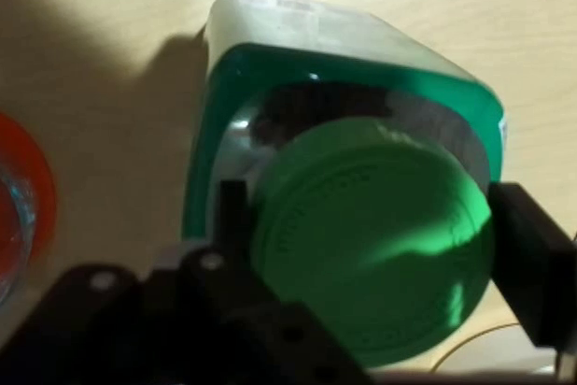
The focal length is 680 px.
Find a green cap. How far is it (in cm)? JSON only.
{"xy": [373, 226], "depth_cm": 14.5}
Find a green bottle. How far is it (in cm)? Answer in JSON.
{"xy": [353, 126], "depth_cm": 15.5}
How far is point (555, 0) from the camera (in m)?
0.508
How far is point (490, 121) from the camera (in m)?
0.179
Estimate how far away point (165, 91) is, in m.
0.506
